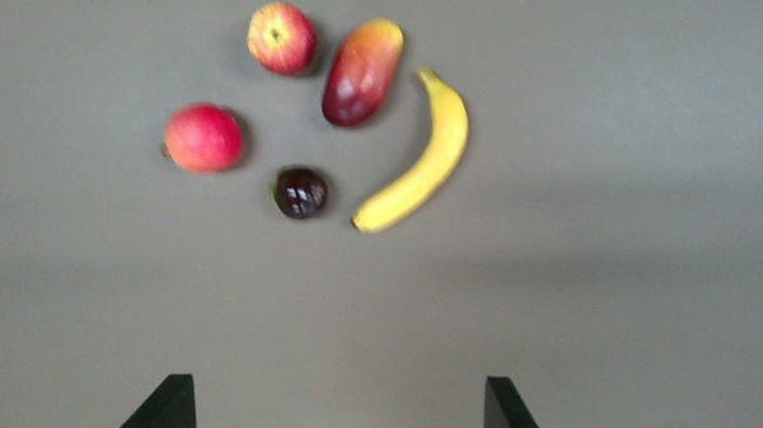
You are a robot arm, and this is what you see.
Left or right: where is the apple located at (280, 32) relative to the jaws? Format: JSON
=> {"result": "left"}
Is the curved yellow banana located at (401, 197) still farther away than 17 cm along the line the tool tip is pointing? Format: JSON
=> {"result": true}
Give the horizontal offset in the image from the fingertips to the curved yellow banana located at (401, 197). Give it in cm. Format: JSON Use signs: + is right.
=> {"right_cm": 4.3}
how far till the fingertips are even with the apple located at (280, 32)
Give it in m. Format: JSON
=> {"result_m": 0.348}
